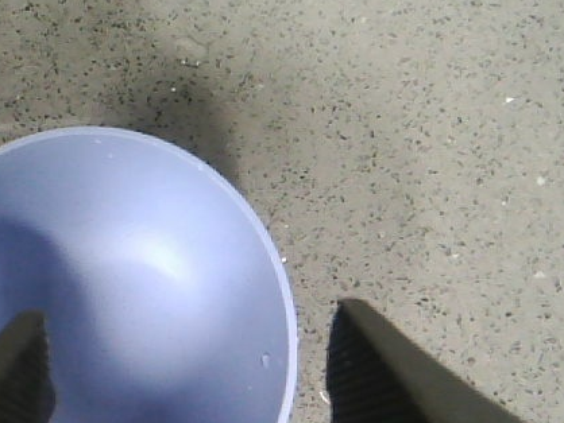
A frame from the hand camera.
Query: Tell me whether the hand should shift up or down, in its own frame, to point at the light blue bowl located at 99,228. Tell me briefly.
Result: Move the gripper down.
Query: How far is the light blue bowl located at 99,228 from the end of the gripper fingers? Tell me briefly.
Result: Around 183 millimeters to the light blue bowl located at 99,228.
